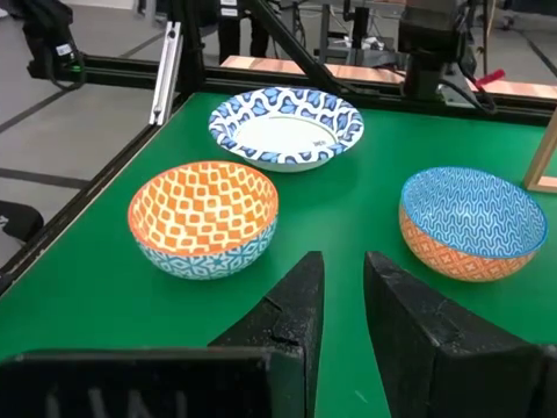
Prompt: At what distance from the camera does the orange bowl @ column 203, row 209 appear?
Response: Approximately 360 mm.

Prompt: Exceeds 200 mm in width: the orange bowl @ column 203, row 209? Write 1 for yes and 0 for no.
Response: 0

